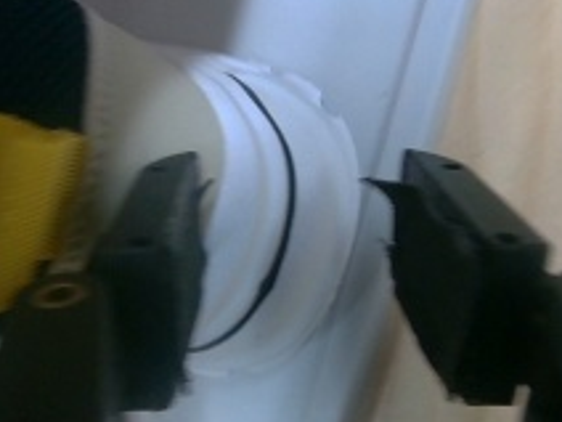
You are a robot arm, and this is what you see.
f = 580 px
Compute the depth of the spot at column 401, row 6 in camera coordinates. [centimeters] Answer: 15.2 centimeters or so.
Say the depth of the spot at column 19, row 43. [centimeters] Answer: It's 8.1 centimeters away.
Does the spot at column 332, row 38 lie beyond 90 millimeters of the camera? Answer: yes
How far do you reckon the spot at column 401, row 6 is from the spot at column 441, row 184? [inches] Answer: 2.9 inches or so.
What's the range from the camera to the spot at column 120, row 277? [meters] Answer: Close to 0.074 meters.
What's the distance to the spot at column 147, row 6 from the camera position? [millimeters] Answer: The depth is 184 millimeters.
